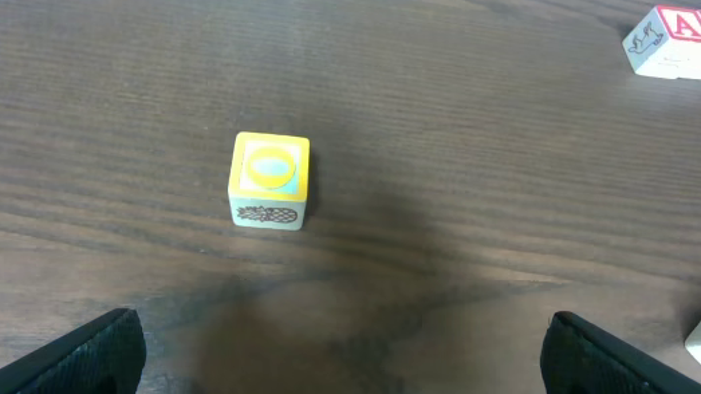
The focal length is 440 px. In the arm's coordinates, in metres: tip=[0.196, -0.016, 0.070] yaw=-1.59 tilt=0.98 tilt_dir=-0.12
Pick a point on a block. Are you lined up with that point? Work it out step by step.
Block: pixel (270, 173)
Going straight down, the gripper lands at: (304, 372)
Gap right in the picture ≈ -0.019 m
Gap up in the picture ≈ 0.069 m
Picture right, in the arm's axes = (cos(yaw), sin(yaw)) = (cos(-1.59), sin(-1.59)) = (-0.019, -1.000)
Picture up, in the arm's axes = (-sin(yaw), cos(yaw)) = (1.000, -0.019)
Move = gap right * picture right + gap up * picture up = -0.019 * (-0.019, -1.000) + 0.069 * (1.000, -0.019) = (0.069, 0.018) m
Goal = tip + move = (0.196, -0.016) + (0.069, 0.018) = (0.265, 0.002) m
Distance to move = sqrt(0.069^2 + 0.018^2) = 0.071 m
Lined up (within 0.02 m)? 0.071 >= 0.02, so no
